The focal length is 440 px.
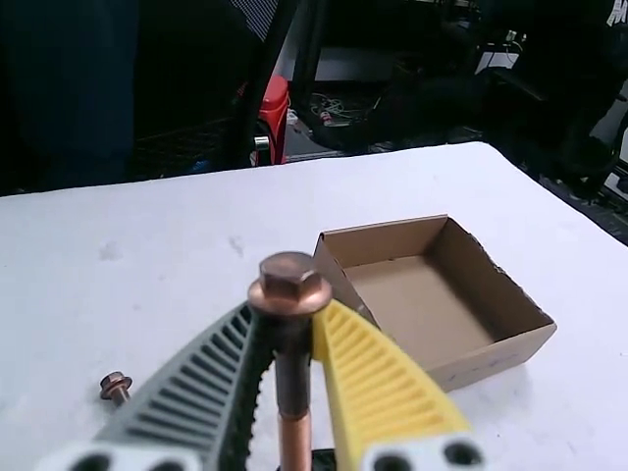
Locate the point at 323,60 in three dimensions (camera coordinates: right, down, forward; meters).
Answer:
(0.036, -0.828, 2.096)

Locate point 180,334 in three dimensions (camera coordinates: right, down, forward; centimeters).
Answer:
(-10.6, 7.6, 34.5)

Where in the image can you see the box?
(490,356)

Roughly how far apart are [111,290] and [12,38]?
0.785ft

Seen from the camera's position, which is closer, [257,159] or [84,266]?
[84,266]

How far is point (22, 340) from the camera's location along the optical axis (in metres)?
0.315

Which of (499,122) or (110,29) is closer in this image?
(110,29)

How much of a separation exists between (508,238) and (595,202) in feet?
5.224

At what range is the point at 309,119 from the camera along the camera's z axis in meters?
1.955

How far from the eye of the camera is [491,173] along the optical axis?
0.674m

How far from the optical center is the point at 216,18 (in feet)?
1.811

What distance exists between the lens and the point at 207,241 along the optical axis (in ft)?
1.414

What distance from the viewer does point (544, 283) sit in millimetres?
488

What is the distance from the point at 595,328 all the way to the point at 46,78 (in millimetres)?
580

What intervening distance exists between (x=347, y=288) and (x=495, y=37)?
5.502 ft

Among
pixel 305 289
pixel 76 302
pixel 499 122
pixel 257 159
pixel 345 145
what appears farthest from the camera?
pixel 345 145

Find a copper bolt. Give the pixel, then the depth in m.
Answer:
(287, 285), 0.114 m

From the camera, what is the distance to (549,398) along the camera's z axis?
1.207ft

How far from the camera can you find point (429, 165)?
25.85 inches
